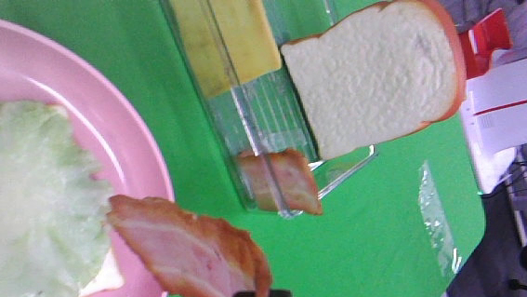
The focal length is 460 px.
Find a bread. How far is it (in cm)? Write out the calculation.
Pixel: (383, 74)
Opposite edges: (302, 102), (459, 43)
Size in pixels = √((459 - 302)² + (102 - 43)²) = 168 px
True size ≈ 12.9 cm
Distance = focal length · true size / size in pixels = 460 · 12.9 / 168 = 35.3 cm
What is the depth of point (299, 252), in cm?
40.0
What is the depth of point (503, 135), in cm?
167.1
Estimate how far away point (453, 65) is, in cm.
32.2
